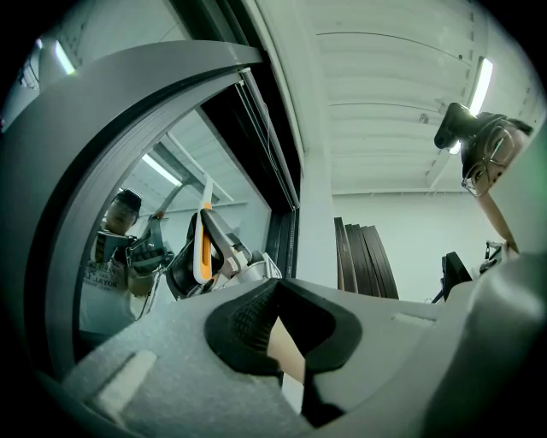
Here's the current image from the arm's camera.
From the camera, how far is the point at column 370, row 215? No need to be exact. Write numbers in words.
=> One hundred eighty-three centimetres.
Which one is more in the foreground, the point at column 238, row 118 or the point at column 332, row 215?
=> The point at column 238, row 118.
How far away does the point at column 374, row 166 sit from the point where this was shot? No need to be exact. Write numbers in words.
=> One hundred fifty-eight centimetres.
